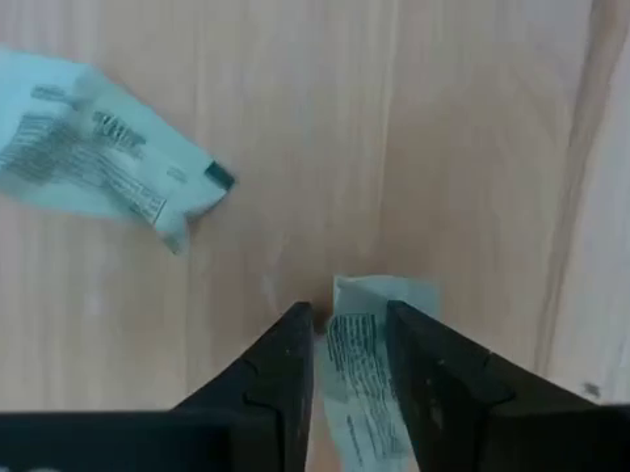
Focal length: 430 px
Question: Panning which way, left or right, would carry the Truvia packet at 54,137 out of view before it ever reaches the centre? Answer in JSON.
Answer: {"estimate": "right"}

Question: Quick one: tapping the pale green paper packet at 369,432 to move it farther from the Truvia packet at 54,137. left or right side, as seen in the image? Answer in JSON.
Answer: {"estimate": "left"}

